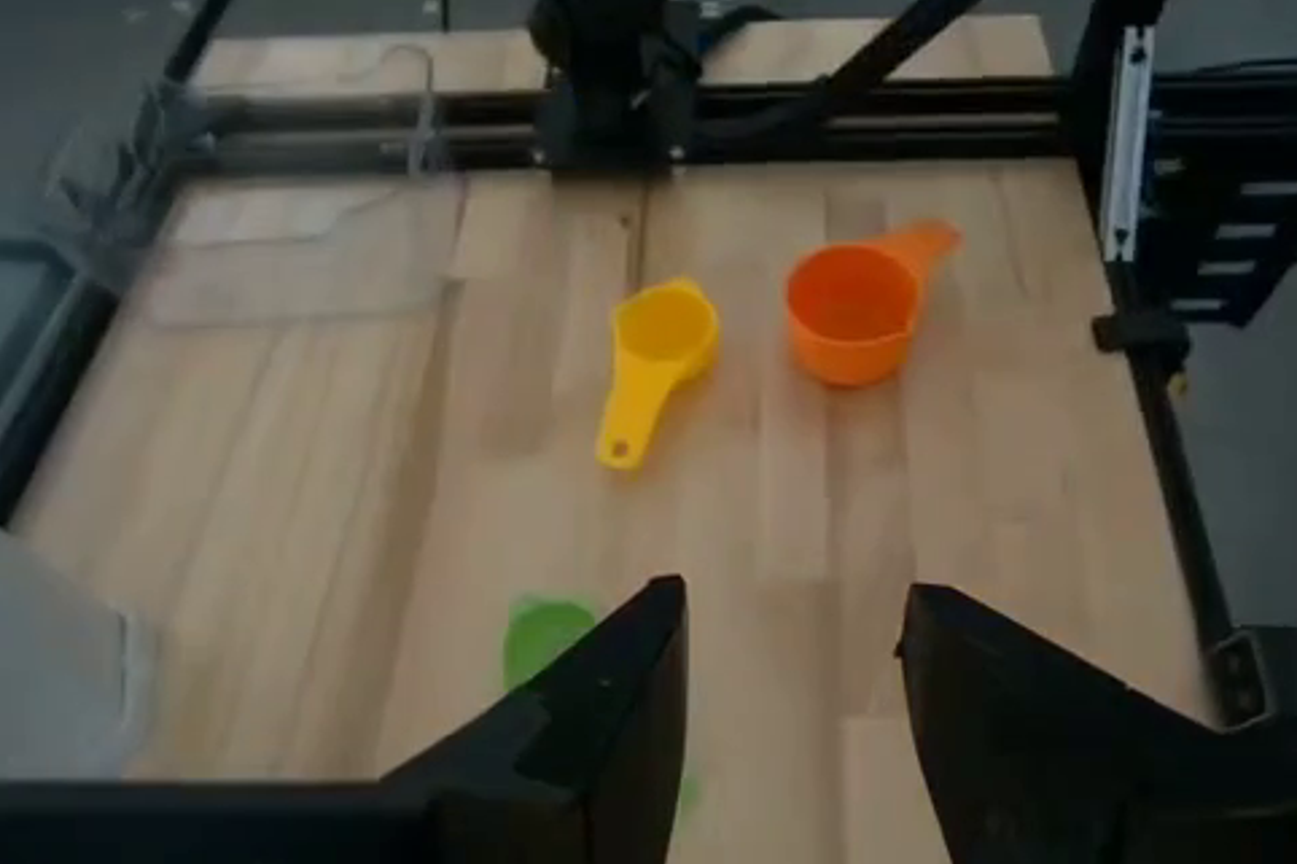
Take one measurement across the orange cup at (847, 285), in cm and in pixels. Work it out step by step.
Physical size: about 8.4 cm
Edge pixels: (799, 263), (917, 317)
Size in pixels = sqrt((917 - 799)^2 + (317 - 263)^2) = 130 px
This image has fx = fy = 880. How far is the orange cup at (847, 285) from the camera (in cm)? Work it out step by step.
Depth = focal length * physical size / size in pixels = 880 * 8.4 / 130 = 56.9 cm
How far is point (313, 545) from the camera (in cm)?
53.5
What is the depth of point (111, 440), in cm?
58.4
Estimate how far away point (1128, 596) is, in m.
0.494
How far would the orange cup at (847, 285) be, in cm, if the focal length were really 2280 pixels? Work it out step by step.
Depth = focal length * physical size / size in pixels = 2280 * 8.4 / 130 = 147.3 cm
